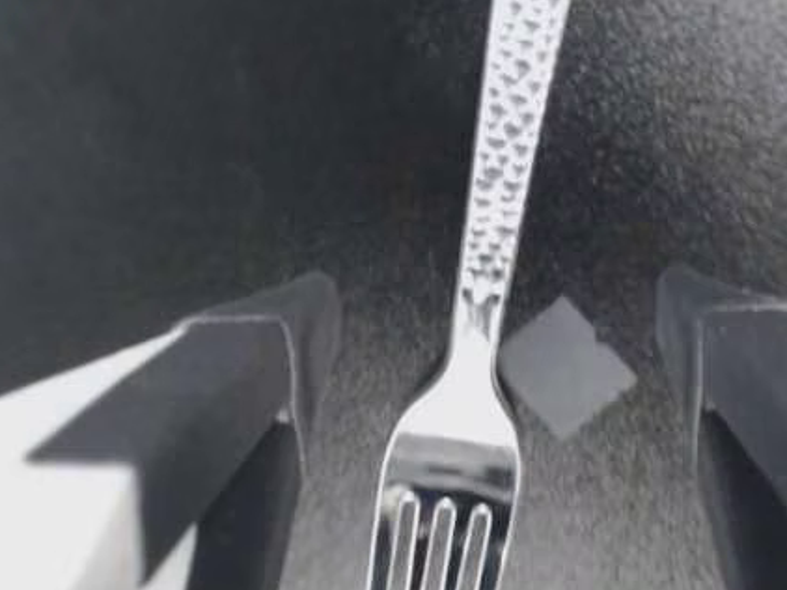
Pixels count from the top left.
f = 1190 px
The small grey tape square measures 2.1 cm across.
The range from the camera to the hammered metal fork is 20.1 cm.
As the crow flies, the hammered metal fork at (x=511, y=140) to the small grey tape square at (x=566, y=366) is 4.2 cm.
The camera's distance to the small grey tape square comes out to 21.3 cm.
